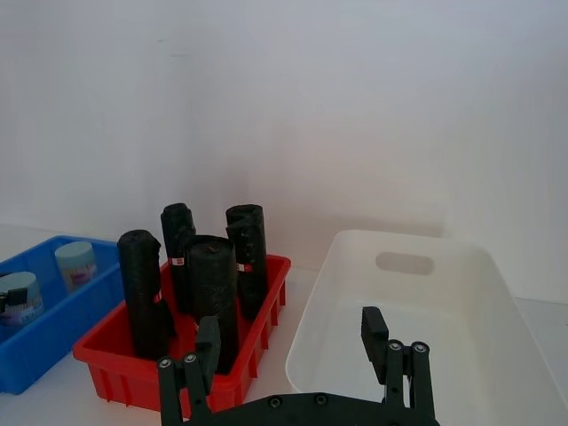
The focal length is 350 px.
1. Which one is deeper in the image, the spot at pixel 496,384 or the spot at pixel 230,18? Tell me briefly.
The spot at pixel 230,18 is further.
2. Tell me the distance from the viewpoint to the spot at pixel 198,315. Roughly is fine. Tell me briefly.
Somewhere near 36 cm.
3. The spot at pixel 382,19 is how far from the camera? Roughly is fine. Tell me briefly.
45 cm.
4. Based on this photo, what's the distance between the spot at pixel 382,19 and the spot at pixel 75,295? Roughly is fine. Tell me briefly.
52 cm
